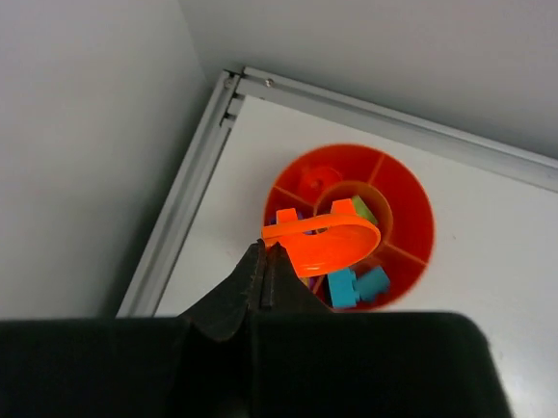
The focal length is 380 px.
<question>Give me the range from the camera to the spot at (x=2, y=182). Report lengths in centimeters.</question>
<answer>From the viewpoint of this photo, the spot at (x=2, y=182) is 28.5 cm away.</answer>
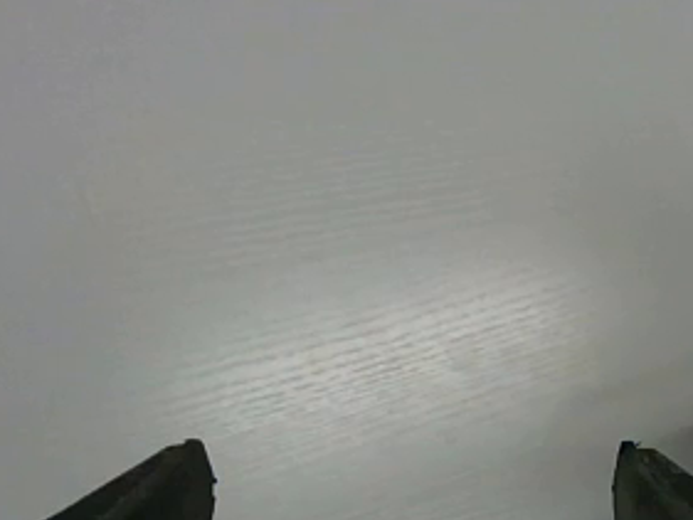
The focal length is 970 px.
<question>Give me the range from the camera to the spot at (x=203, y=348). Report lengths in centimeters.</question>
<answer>From the viewpoint of this photo, the spot at (x=203, y=348) is 38.0 cm away.</answer>
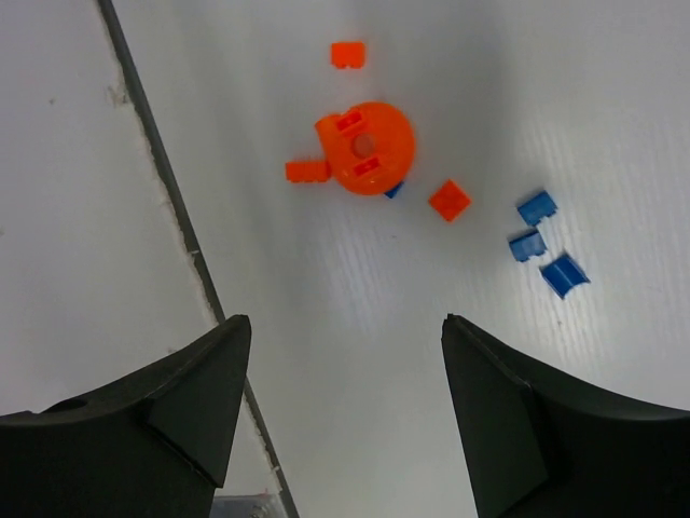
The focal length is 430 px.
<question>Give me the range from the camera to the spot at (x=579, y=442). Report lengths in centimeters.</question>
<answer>From the viewpoint of this photo, the spot at (x=579, y=442) is 6.2 cm away.</answer>
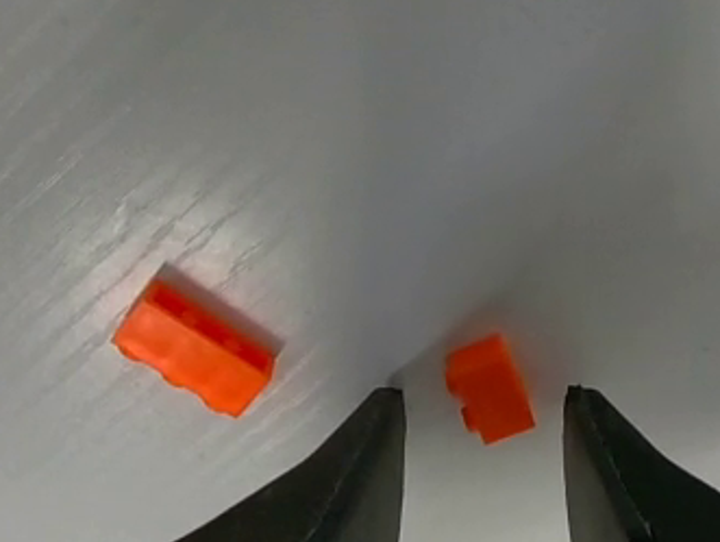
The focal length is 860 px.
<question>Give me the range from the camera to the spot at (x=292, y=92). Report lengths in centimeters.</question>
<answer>From the viewpoint of this photo, the spot at (x=292, y=92) is 13.1 cm away.</answer>
